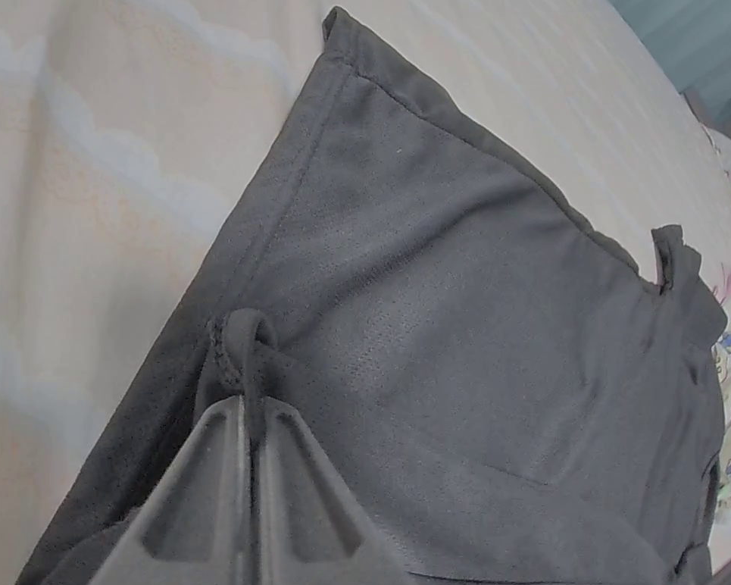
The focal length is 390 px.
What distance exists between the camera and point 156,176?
114mm

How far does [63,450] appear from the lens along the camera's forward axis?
84 mm

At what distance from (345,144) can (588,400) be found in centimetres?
19.2

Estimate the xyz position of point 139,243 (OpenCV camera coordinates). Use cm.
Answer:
(-6.9, -1.3, 10.7)

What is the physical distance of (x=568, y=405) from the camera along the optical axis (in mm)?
207

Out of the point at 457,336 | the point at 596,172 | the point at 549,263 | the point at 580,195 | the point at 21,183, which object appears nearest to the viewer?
the point at 21,183

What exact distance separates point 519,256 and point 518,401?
72 millimetres

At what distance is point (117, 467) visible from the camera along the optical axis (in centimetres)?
8.9

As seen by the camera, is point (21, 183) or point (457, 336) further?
point (457, 336)

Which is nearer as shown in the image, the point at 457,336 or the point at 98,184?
the point at 98,184

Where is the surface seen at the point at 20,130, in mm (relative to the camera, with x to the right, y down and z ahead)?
(-102, -45, 80)

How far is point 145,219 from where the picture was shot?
10.9 cm

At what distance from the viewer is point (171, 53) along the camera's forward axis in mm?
124

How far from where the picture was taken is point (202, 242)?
0.120m

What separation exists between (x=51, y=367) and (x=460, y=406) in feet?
0.476

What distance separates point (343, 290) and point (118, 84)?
0.113m

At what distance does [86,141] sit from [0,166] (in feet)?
0.100

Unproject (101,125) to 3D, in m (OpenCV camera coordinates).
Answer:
(-0.088, -0.055, 0.104)

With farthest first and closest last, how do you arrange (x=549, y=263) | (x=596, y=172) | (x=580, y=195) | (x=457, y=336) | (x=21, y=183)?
(x=596, y=172) > (x=580, y=195) > (x=549, y=263) > (x=457, y=336) > (x=21, y=183)

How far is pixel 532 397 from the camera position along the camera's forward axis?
19.1 cm

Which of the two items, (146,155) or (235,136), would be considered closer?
(146,155)

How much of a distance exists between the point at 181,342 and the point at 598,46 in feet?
2.446

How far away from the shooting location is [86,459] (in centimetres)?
8.6
